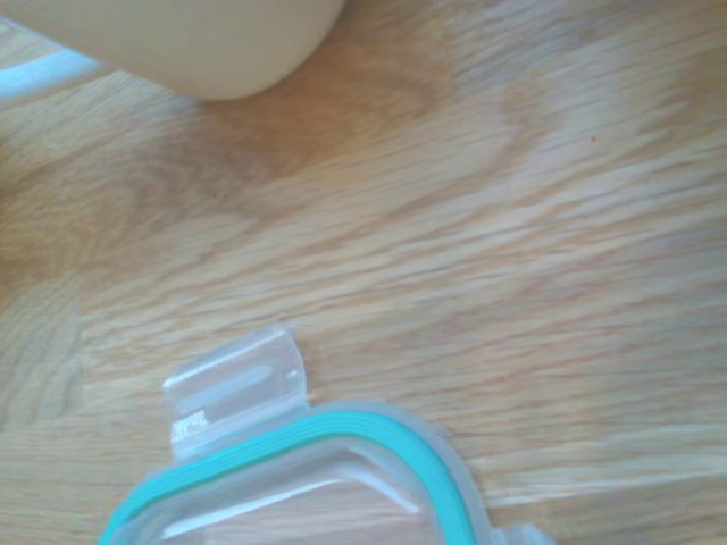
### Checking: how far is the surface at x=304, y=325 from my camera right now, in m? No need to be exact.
0.20 m.

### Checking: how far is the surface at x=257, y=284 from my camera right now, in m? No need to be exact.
0.21 m.

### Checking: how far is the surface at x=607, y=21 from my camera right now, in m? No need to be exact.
0.17 m.

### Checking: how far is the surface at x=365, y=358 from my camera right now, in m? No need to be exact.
0.18 m.

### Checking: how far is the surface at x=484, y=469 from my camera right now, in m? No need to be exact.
0.16 m.

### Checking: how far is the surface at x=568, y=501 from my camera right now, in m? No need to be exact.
0.15 m.

